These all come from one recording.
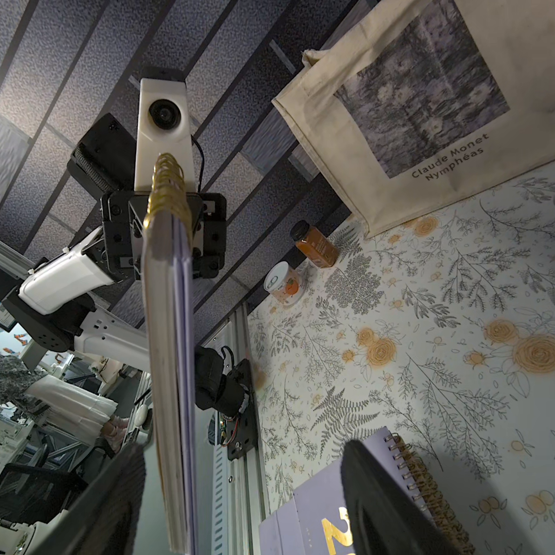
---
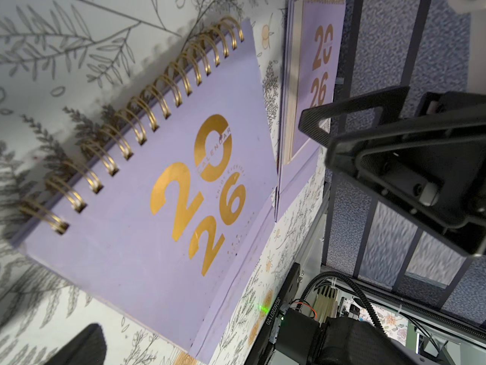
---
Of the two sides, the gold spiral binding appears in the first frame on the right.
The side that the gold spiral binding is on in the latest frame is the left.
